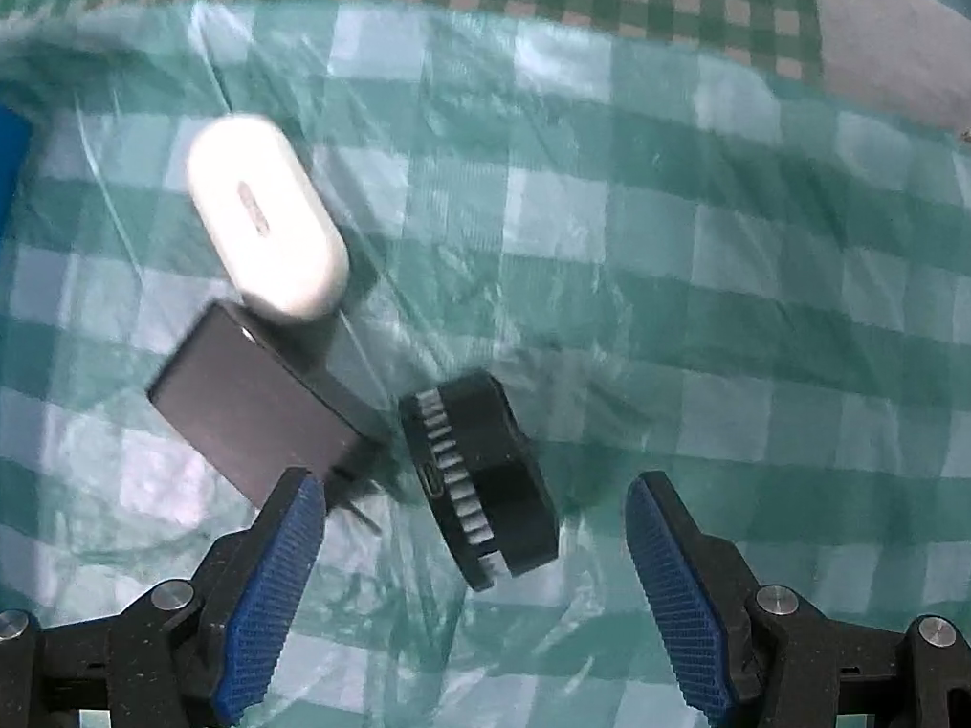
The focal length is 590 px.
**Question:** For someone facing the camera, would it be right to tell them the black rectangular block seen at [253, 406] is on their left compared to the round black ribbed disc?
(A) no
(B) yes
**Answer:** (A)

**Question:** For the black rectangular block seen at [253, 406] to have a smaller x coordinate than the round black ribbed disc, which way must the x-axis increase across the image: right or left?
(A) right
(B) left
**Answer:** (A)

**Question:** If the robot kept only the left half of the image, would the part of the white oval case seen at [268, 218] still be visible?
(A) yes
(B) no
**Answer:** (A)

